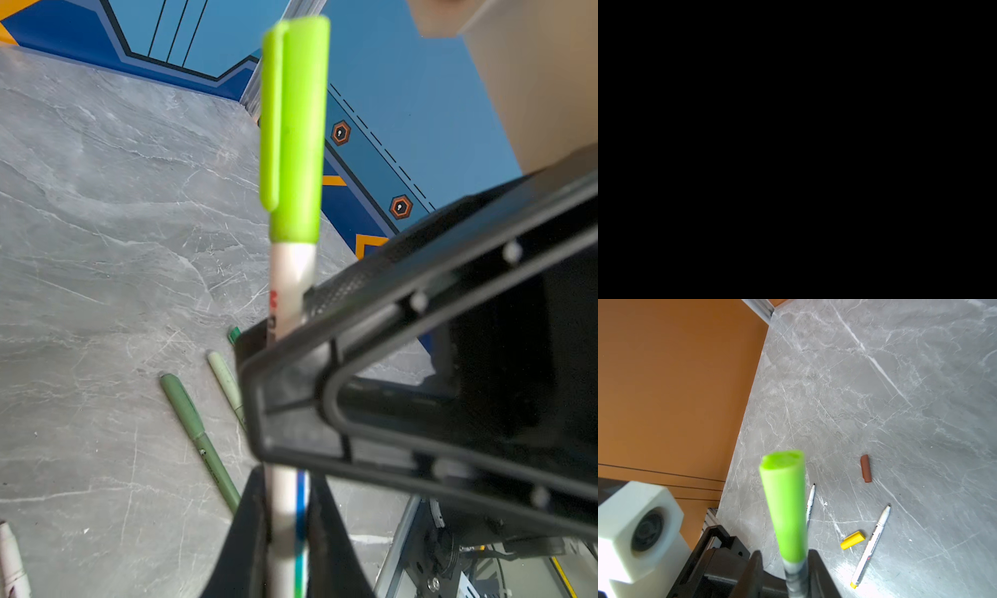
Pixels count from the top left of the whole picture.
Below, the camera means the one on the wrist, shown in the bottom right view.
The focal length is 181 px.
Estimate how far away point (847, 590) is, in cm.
28.6
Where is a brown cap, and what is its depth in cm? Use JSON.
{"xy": [866, 468], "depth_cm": 29.4}
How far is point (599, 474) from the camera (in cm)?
47.1
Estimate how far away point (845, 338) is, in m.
0.39
